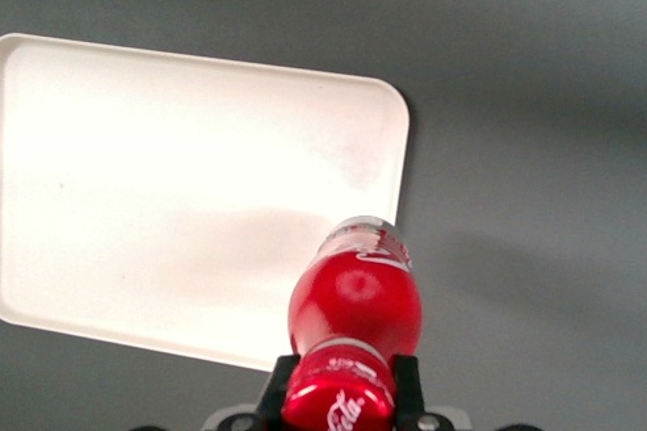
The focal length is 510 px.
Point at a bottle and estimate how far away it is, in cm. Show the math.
Position in the image: (356, 302)
Opposite edges: (292, 343), (414, 351)
Apparent span = sqrt((414 - 292)**2 + (351 - 343)**2) = 122 px
Physical span ~ 4.1 cm
Depth = focal length * physical span / apparent span = 510 * 4.1 / 122 = 17.1 cm
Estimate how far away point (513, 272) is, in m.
0.43
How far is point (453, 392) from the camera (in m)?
0.45
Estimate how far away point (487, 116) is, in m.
0.41
